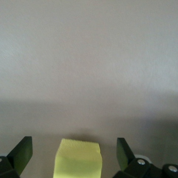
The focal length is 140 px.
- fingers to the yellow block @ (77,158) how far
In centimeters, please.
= 2.2
